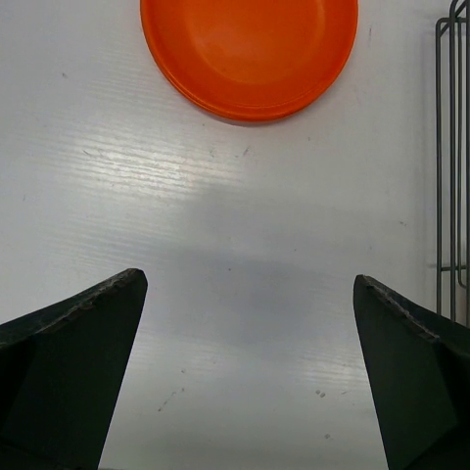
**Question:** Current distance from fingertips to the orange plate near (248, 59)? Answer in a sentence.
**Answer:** That's about 20.0 centimeters.

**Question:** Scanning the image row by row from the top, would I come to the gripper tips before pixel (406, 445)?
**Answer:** Yes.

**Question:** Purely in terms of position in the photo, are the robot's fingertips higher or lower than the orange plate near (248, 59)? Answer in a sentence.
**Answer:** The robot's fingertips are lower in the photo.

